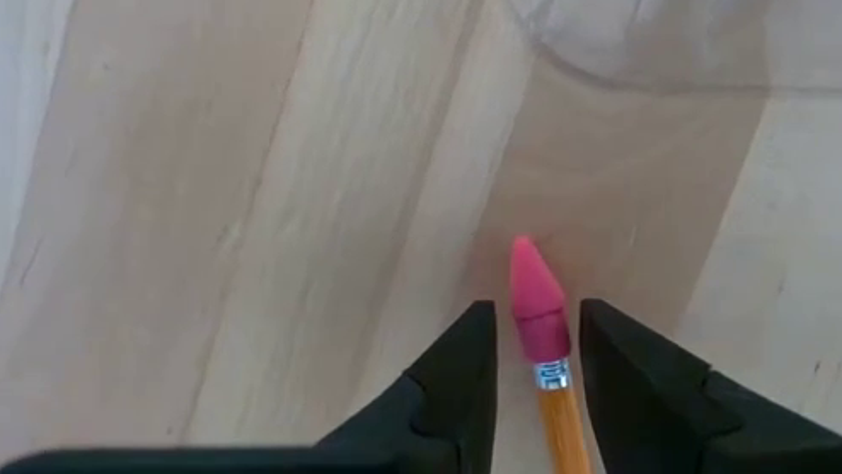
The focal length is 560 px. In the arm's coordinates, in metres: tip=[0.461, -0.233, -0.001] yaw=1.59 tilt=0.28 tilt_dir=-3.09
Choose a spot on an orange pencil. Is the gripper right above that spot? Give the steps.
Orange pencil: at (565, 461)
Going straight down, the gripper lands at: (538, 330)
Error right in the image ≈ 0.005 m
Error up in the image ≈ -0.028 m
Image right, in the arm's axes = (cos(yaw), sin(yaw)) = (cos(1.59), sin(1.59)) = (-0.019, 1.000)
Image up, in the arm's axes = (-sin(yaw), cos(yaw)) = (-1.000, -0.019)
Move = error right * image right + error up * image up = 0.005 * (-0.019, 1.000) + (-0.028) * (-1.000, -0.019) = (0.028, 0.006) m
Goal = tip + move = (0.461, -0.233) + (0.028, 0.006) = (0.489, -0.227) m
Distance to move = sqrt(0.028^2 + 0.006^2) = 0.029 m
Lined up (within 0.02 m)? 0.029 >= 0.02, so no
